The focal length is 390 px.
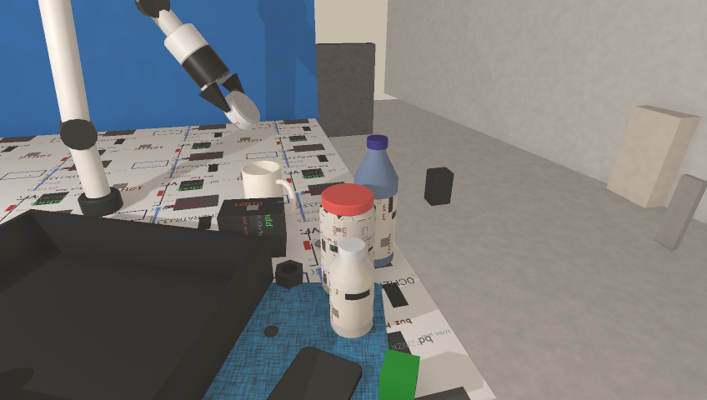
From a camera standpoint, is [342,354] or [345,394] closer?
[345,394]

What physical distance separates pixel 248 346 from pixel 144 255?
25.2cm

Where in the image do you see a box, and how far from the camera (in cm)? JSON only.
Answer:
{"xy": [256, 220], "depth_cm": 59.2}

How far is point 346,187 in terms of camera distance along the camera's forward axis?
1.690 ft

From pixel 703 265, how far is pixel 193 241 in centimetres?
240.8

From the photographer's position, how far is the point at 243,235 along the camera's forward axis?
0.548 meters

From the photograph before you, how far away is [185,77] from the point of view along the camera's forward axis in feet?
3.979

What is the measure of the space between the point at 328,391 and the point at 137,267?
37.5 cm

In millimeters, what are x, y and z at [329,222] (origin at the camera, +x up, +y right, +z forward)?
(-28, -30, 484)

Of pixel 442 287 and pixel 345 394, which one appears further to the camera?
pixel 442 287

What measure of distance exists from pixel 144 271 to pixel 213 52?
1.524 ft

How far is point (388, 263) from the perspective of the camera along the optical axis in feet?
2.018

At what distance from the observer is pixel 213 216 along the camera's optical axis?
2.451ft

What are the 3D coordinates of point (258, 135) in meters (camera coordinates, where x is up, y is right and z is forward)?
(0.200, -0.296, 1.198)

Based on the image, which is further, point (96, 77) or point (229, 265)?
point (96, 77)

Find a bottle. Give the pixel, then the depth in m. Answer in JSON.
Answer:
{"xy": [385, 195], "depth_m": 0.552}

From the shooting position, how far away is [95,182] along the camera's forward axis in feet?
2.376

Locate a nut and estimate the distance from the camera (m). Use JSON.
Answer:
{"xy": [290, 278], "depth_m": 0.553}

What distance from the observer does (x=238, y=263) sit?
1.858ft

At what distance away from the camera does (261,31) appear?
1.209 metres
